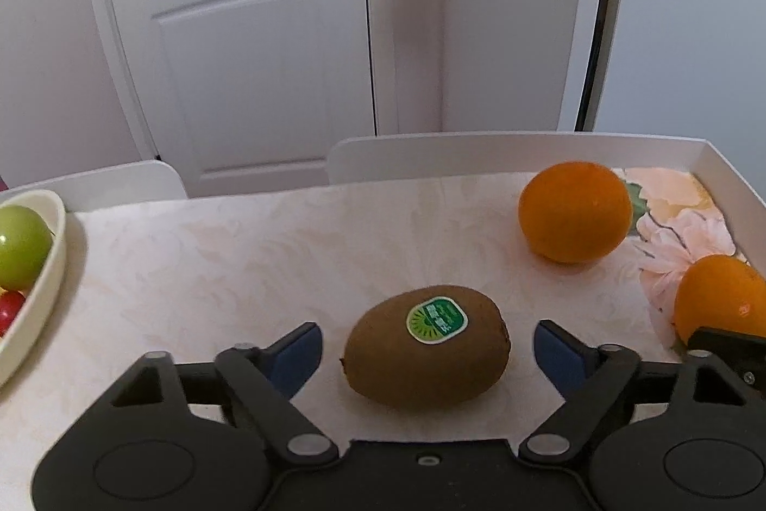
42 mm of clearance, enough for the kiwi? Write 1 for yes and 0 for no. 0
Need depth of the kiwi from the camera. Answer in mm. 139 mm
